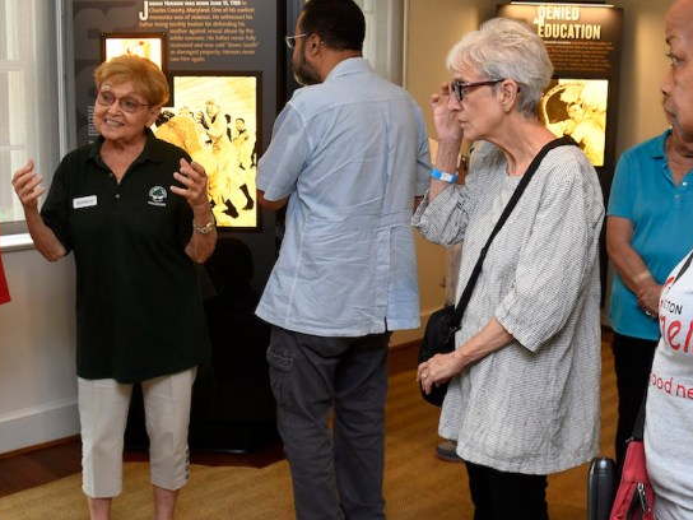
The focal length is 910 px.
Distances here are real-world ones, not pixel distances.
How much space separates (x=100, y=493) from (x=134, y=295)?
2.09 feet

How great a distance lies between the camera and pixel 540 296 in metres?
1.88

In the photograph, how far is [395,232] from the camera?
8.76ft

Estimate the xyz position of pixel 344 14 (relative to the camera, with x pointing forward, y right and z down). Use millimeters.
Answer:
(2635, -6, -712)

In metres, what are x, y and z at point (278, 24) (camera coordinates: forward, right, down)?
(3.43, -0.26, -0.89)

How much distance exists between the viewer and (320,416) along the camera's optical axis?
107 inches

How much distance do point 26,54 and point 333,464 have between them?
2075 millimetres

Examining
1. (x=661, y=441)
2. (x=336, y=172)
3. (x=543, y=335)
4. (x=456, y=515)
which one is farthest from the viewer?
(x=456, y=515)

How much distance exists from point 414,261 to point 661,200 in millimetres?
706

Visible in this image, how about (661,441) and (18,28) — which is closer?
(661,441)

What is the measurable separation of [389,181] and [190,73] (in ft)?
3.86

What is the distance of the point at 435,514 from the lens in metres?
3.19

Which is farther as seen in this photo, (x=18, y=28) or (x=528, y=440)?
(x=18, y=28)

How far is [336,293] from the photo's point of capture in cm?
260

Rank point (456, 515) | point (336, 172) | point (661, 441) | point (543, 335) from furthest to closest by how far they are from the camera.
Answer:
1. point (456, 515)
2. point (336, 172)
3. point (543, 335)
4. point (661, 441)

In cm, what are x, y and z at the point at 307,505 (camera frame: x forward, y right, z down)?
(273, -12, 74)

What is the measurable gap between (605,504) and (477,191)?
3.39 ft

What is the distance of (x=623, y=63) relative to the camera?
6117 millimetres

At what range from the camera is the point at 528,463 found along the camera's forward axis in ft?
6.42

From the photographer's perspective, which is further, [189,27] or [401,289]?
[189,27]

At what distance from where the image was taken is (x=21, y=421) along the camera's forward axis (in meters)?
3.66

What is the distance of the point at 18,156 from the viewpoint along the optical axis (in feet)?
11.9

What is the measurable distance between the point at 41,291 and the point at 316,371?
1.55 m
